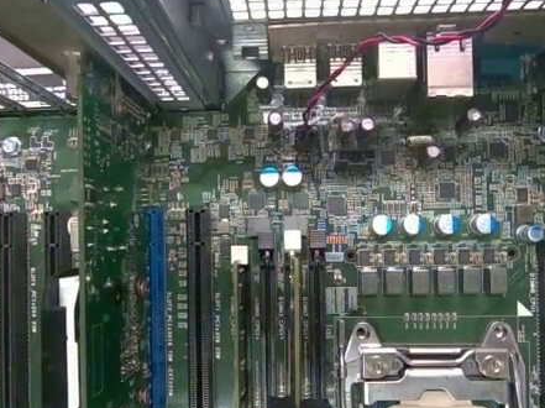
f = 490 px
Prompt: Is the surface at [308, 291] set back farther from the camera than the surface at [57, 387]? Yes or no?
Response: yes

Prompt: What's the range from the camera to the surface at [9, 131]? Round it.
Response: It's about 22 centimetres away.

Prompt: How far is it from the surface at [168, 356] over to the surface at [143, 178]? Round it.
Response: 8 centimetres or so.

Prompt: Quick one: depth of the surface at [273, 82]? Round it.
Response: That's 21 centimetres.

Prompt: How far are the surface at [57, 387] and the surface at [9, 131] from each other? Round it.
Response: About 13 centimetres apart.

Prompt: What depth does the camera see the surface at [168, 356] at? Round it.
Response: Its depth is about 21 centimetres.

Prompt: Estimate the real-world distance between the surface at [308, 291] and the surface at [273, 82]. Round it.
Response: Estimated: 9 centimetres.

